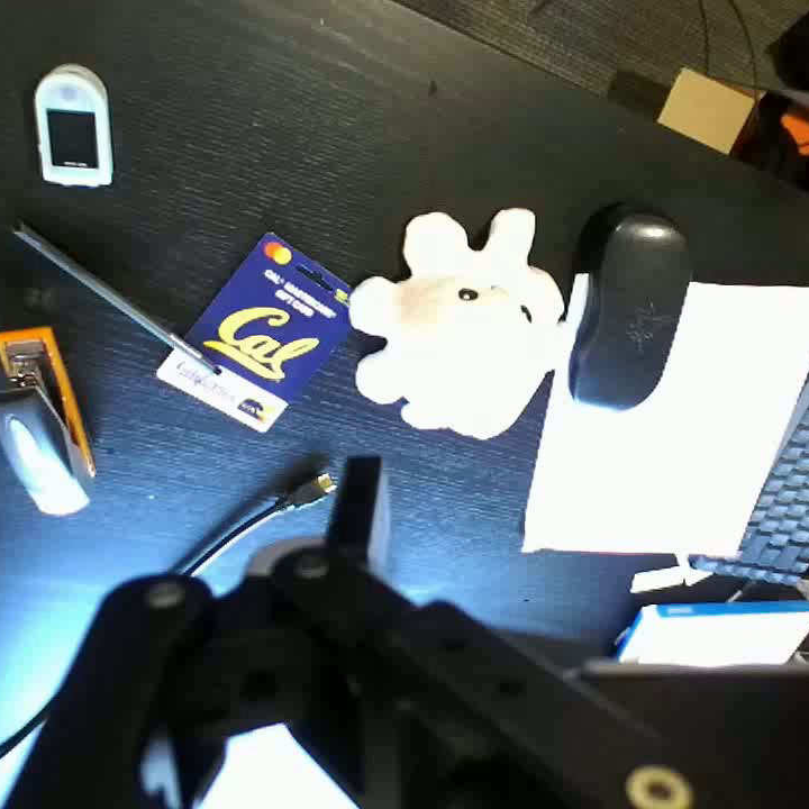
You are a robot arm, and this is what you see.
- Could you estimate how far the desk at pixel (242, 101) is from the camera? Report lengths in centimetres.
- 50.6 centimetres.
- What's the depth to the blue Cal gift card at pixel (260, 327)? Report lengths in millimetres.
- 587 millimetres.
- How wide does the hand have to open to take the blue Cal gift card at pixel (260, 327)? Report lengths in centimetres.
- 9.1 centimetres.
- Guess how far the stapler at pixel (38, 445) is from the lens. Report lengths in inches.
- 19.9 inches.
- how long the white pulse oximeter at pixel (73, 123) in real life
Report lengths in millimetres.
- 68 millimetres.
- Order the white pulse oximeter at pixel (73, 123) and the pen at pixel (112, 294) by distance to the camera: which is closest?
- The white pulse oximeter.
